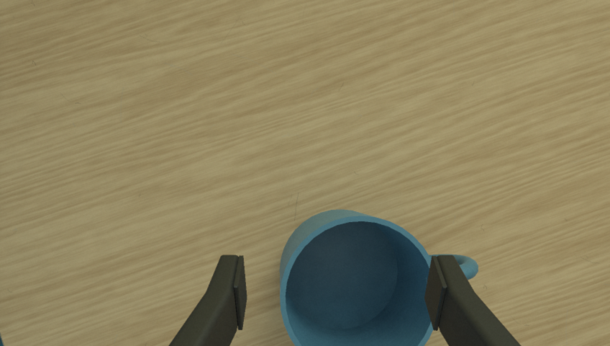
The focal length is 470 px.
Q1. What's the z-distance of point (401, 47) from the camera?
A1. Approximately 35.5 centimetres.

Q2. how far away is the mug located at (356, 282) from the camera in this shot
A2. Approximately 34.3 centimetres.

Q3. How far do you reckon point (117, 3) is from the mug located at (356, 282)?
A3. Approximately 26.9 centimetres.

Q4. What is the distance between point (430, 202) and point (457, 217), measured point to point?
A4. Approximately 2.3 centimetres.

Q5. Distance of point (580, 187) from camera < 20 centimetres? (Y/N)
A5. N.

